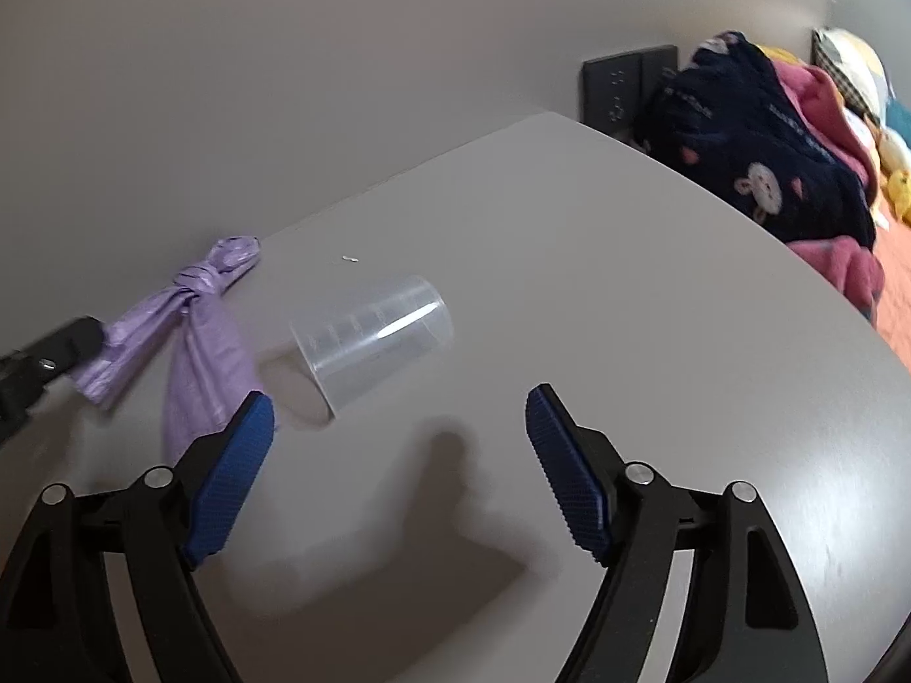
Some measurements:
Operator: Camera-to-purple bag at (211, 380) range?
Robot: ~169 mm.
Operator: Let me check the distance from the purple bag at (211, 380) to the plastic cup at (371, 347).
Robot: ~77 mm.
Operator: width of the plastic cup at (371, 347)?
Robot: ~68 mm.
